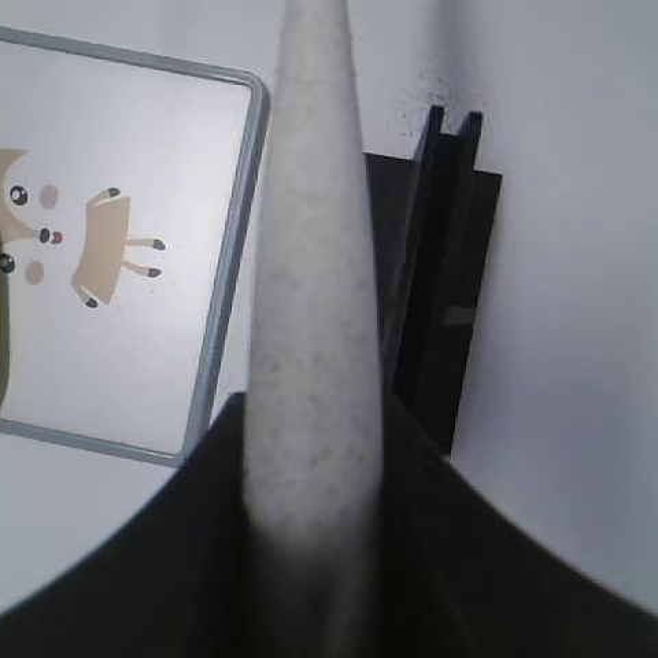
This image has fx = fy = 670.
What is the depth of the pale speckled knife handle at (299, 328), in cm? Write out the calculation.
Real span ≈ 1.7 cm
Opposite edges: (254, 328), (376, 328)
Apparent span = 376 − 254 = 122 px
Depth = focal length × real span / apparent span = 670 × 1.7 / 122 = 9.3 cm
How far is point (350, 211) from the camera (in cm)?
9.5
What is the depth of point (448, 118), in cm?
36.6
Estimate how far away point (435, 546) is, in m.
0.073
